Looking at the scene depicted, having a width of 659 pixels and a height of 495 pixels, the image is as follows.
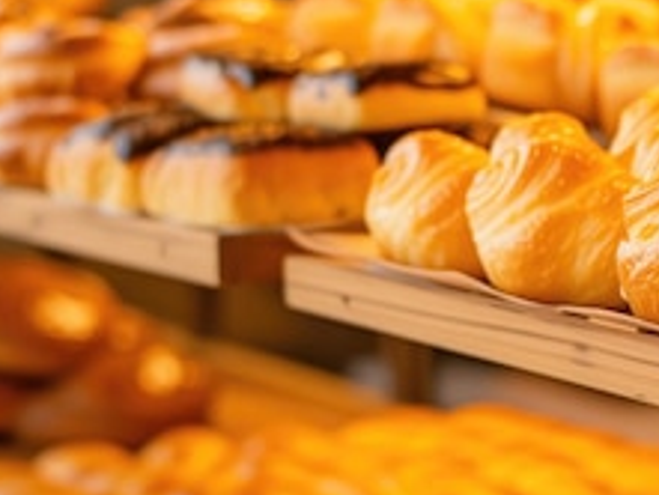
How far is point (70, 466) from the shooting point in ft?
12.8

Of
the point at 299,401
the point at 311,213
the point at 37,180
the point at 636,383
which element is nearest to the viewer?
the point at 636,383

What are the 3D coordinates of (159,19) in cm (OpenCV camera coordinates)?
(-25, -34, 349)

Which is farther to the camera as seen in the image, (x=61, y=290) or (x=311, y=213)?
(x=61, y=290)

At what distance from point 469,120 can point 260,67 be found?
33 cm

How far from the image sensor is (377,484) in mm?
3461

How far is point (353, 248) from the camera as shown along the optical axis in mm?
2513

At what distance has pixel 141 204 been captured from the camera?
2825mm

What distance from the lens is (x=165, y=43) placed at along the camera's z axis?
3.39m

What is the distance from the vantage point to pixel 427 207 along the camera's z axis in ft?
7.61

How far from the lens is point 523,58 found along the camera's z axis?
9.16 feet

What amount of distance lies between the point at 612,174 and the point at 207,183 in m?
0.64

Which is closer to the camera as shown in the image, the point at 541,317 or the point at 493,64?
the point at 541,317

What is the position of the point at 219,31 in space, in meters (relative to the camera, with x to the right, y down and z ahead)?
(-0.15, -0.30, 3.30)

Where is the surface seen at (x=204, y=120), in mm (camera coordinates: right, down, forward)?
(-154, -156, 2921)

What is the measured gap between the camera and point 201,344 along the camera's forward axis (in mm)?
5295

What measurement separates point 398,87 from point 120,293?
118 inches

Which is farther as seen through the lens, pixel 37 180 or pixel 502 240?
pixel 37 180

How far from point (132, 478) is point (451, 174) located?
158 centimetres

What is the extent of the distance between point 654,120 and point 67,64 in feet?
4.18

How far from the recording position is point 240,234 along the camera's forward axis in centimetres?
258

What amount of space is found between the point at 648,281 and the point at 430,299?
0.33 metres

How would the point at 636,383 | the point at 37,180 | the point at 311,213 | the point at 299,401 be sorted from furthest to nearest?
the point at 299,401
the point at 37,180
the point at 311,213
the point at 636,383
